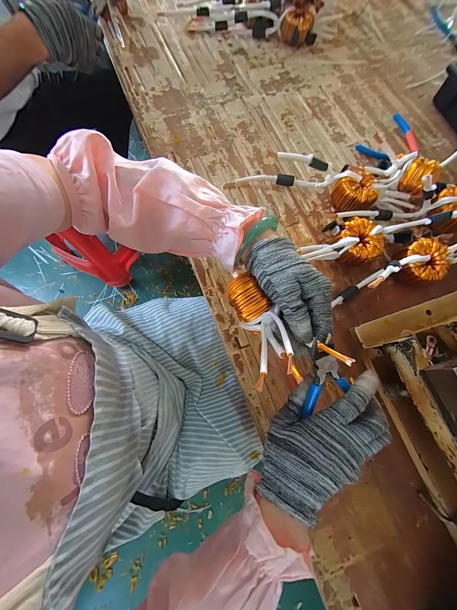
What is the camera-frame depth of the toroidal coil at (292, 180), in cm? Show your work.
Edges: (234, 179), (377, 199)
Actual span across the line of sight ≈ 25.0 cm
Apparent span = sqrt((377 - 234)^2 + (199 - 179)^2) = 144 px
Focal length ≈ 220 px
Depth = focal length * actual span / apparent span = 220 * 25.0 / 144 = 38.2 cm
